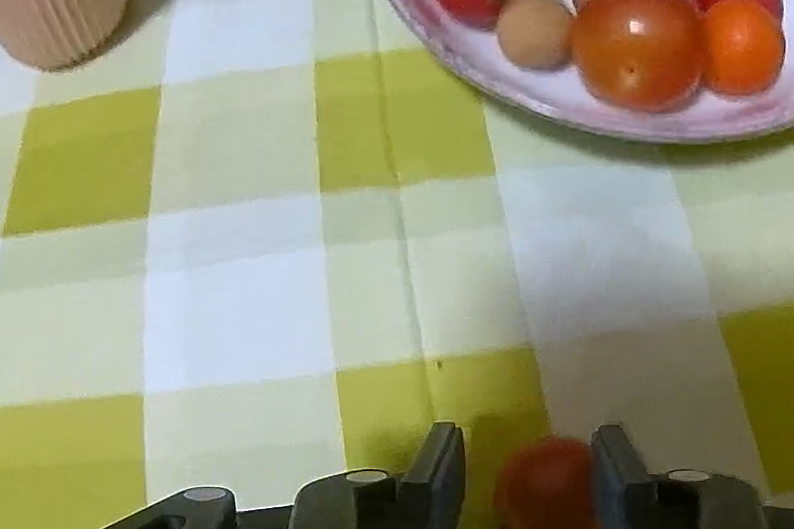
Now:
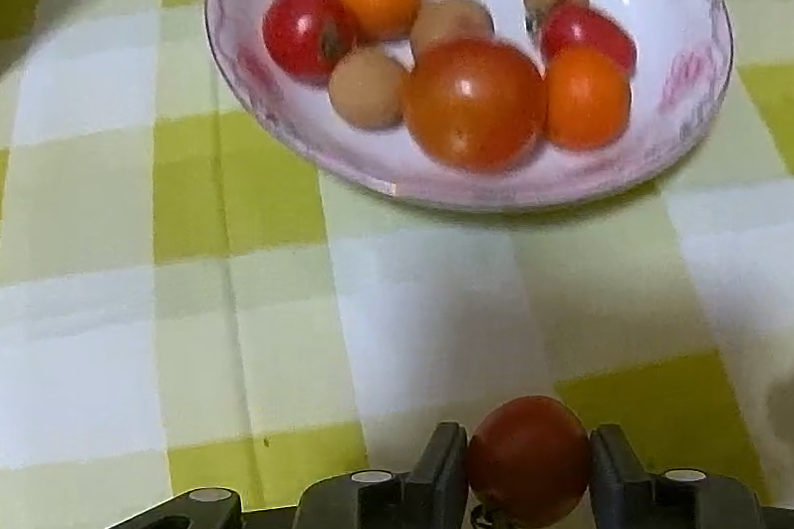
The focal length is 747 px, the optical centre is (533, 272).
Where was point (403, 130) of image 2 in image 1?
[571, 68]
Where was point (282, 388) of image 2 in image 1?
[454, 312]
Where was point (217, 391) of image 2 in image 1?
[388, 315]
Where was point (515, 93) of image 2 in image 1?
[683, 34]
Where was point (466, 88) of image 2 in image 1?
[637, 27]
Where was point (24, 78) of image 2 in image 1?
[172, 20]
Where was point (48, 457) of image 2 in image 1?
[206, 380]
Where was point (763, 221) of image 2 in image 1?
out of view
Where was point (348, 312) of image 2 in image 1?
[518, 242]
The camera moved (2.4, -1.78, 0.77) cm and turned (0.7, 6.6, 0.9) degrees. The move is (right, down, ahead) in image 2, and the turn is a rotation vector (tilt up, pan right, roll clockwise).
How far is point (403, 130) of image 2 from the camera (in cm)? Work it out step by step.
In image 1: (571, 68)
Lens distortion: small
Without the rotation = (571, 68) rotated by (-0.7, -6.6, -0.9) degrees = (482, 78)
Parallax in x = 482 - 403 = 79 px
Pixels from centre = 482 - 533 = -51 px
Depth = (focal length * move right - pixels from centre * move ahead) / parallax = (747 * 2.4 - (-51) * 0.77) / 79 = (1792.8 - (-39.27)) / 79 = 1832.07 / 79 = 23.2 cm
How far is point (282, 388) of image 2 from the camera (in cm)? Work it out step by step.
In image 1: (454, 312)
Lens distortion: too large to triangulate
Estimated depth ≈ 19.9 cm
